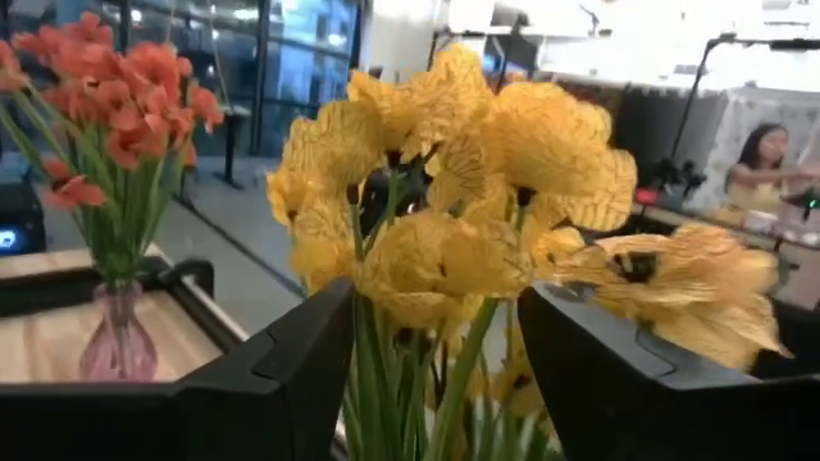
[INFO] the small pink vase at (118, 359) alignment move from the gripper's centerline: 274 millimetres to the left and 189 millimetres down
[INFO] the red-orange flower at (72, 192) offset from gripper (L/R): 210 millimetres to the left
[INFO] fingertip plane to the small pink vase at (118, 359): 210 millimetres
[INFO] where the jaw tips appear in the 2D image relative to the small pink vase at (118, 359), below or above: above
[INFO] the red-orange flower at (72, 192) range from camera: 243 millimetres
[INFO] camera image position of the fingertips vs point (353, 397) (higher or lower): higher
